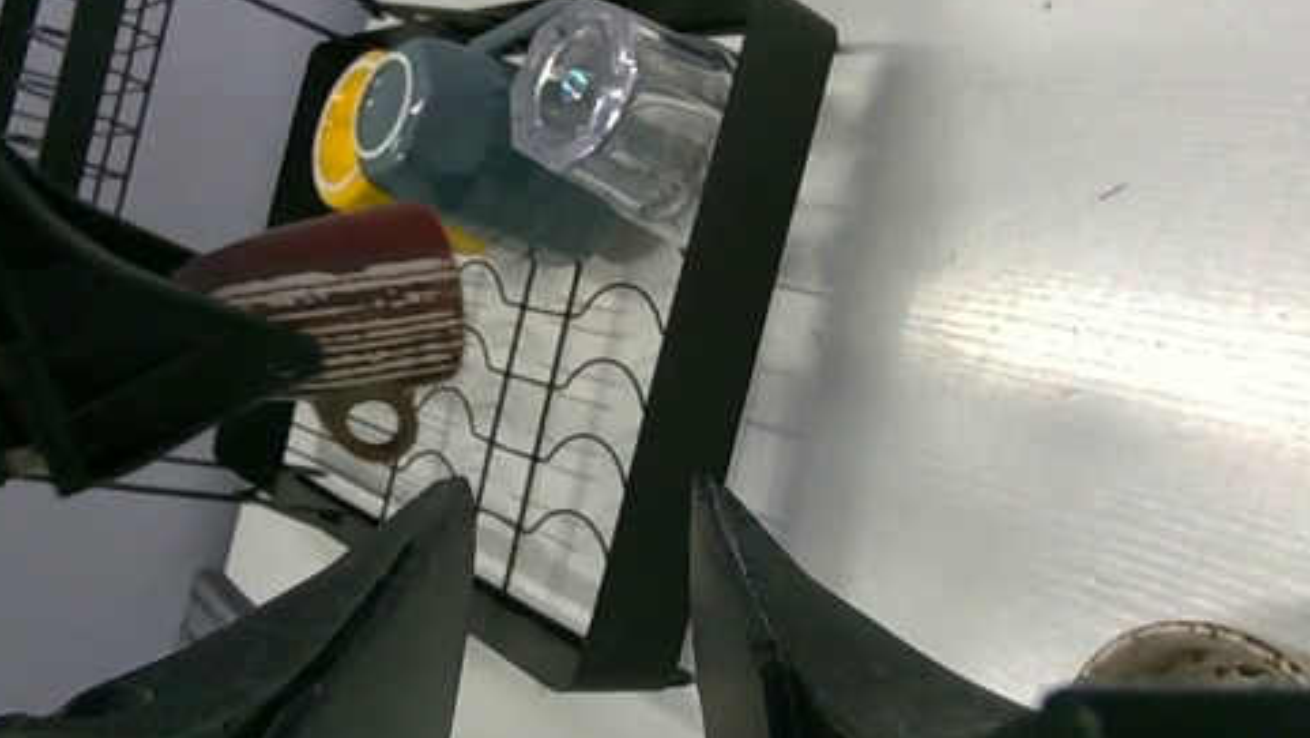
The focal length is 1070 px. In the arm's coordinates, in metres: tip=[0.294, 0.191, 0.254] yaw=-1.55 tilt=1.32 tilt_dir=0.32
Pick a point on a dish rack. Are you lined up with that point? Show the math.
Dish rack: at (597, 393)
Going straight down, the gripper lands at: (1240, 609)
Error right in the image ≈ -0.266 m
Error up in the image ≈ 0.119 m
Image right, in the arm's axes = (cos(yaw), sin(yaw)) = (cos(-1.55), sin(-1.55)) = (0.021, -1.000)
Image up, in the arm's axes = (-sin(yaw), cos(yaw)) = (1.000, 0.021)
Move = error right × image right + error up × image up = -0.266 × (0.021, -1.000) + 0.119 × (1.000, 0.021) = (0.113, 0.268) m
New position = tip + move = (0.294, 0.191) + (0.113, 0.268) = (0.407, 0.459) m
Length of the move = √(0.113² + 0.268²) = 0.291 m
Lined up (within 0.02 m)? 0.291 ≥ 0.02, so no
